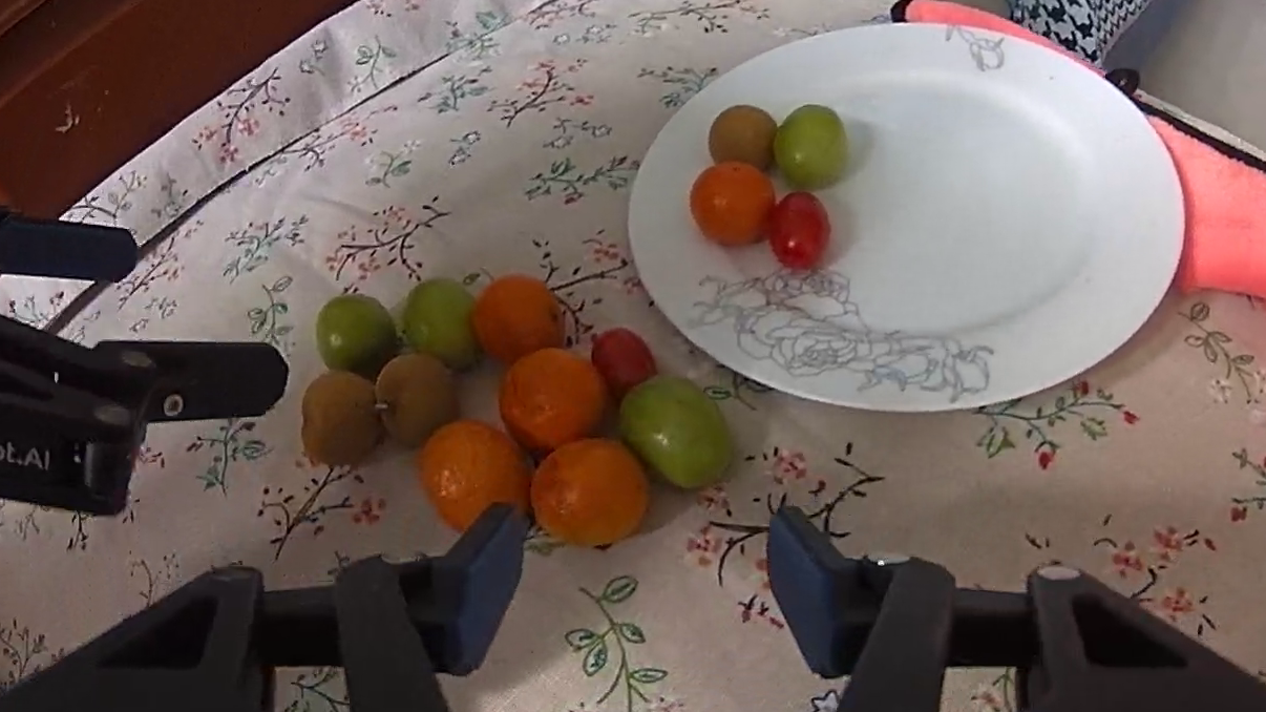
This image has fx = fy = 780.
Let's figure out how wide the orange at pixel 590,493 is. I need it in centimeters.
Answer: 3 cm
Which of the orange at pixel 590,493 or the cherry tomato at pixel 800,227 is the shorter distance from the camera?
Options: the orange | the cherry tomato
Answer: the orange
